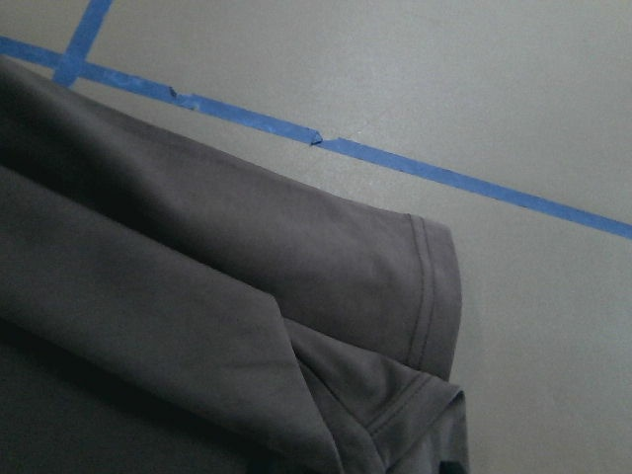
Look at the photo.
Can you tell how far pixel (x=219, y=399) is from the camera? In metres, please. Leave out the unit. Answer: 0.165
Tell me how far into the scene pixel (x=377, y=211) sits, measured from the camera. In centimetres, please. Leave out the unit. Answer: 23.4
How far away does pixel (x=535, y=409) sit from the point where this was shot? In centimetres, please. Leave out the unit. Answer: 22.3
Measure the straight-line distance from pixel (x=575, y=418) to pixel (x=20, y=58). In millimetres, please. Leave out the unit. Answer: 319
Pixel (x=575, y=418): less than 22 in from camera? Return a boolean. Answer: True
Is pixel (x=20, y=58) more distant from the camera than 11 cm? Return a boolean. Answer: True
